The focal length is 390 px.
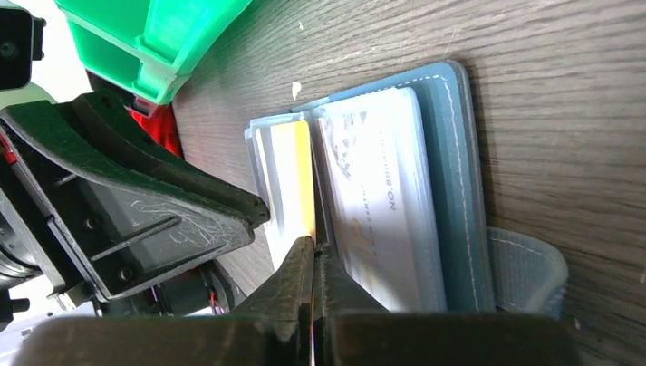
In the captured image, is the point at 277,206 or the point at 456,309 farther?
the point at 277,206

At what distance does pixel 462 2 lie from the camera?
0.290 feet

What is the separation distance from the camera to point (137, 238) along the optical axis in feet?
0.602

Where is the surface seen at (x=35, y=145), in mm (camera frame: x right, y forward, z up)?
(-125, 169, 16)

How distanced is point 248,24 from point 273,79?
3.3cm

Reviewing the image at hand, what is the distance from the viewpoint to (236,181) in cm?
30.5

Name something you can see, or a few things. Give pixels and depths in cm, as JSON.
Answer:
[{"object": "whitish card", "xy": [388, 206], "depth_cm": 11.6}]

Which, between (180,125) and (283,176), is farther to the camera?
(180,125)

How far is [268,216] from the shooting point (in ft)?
0.643

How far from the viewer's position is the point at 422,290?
11.0cm

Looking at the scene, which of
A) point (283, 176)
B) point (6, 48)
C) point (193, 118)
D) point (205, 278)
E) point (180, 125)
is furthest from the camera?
point (205, 278)

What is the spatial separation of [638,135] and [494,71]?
1.20 inches

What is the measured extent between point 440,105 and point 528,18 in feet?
0.083

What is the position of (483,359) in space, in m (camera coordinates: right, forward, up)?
(0.013, 0.031, -0.014)

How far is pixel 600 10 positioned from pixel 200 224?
161 mm

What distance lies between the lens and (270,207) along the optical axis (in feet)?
0.645

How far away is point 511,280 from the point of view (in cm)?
9.2

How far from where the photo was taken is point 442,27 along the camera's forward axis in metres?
0.095
